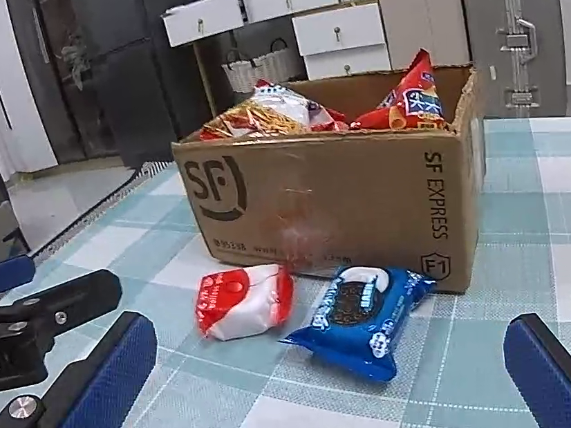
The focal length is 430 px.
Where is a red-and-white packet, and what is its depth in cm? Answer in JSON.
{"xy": [245, 299], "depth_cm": 28.5}
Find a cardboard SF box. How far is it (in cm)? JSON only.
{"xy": [352, 192], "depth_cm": 26.6}
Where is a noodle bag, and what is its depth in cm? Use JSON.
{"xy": [269, 116], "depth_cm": 35.2}
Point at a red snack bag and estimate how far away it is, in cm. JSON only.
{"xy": [411, 102], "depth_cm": 30.5}
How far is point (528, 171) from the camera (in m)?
0.410
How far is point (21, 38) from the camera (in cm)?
247.7
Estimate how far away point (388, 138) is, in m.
0.238
